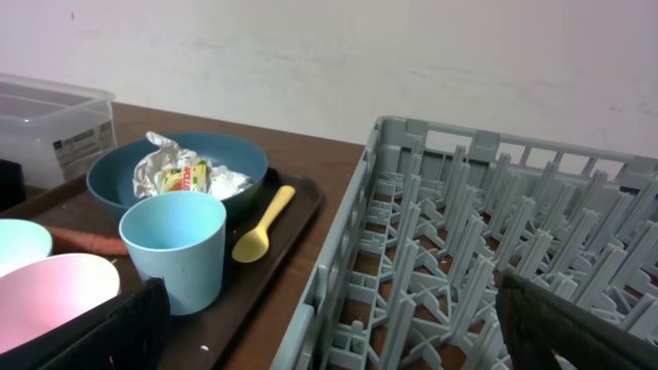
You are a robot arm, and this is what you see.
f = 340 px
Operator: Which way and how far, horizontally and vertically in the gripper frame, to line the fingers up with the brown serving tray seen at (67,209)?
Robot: 0.304 metres to the left; 0.116 metres down.
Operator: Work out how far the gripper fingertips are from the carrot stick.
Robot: 0.326 metres.
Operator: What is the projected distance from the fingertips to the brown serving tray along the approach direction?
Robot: 0.264 metres.
